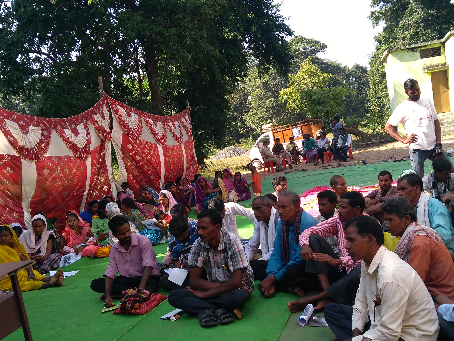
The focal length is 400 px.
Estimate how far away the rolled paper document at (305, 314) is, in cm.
335.7
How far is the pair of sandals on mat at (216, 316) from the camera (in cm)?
358.4
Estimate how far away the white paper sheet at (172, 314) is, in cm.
384.8
